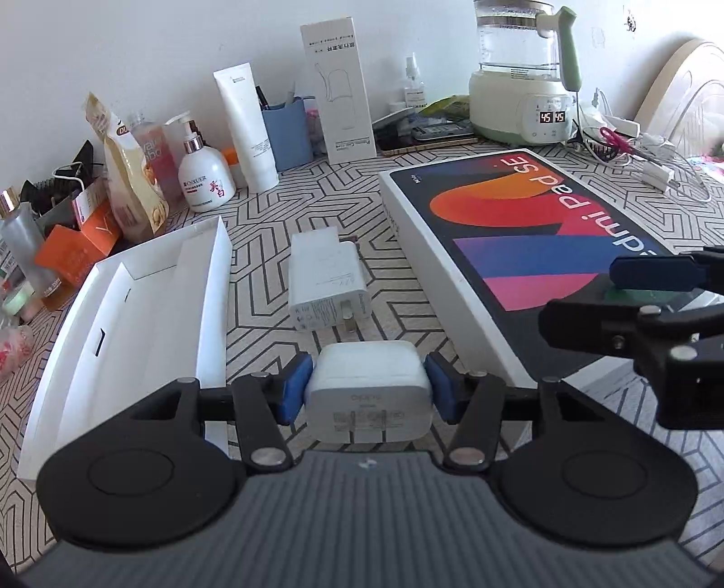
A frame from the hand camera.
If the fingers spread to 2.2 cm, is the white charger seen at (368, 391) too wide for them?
yes
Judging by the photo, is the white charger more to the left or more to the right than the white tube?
right
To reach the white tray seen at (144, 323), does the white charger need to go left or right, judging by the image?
left
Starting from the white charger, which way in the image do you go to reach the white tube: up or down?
up
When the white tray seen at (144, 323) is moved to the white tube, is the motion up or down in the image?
up
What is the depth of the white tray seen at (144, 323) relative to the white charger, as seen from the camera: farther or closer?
farther
